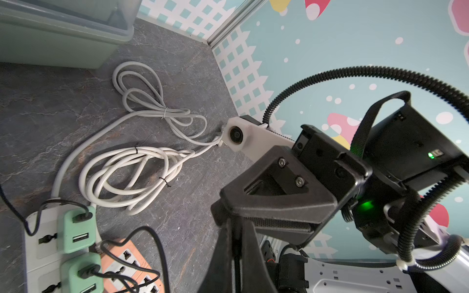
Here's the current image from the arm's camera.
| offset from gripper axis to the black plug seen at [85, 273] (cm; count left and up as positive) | [14.7, -9.1] |
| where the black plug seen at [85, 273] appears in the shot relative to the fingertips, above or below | below |
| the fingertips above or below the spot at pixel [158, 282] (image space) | above |
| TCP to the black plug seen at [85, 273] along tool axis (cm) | 2.6 |
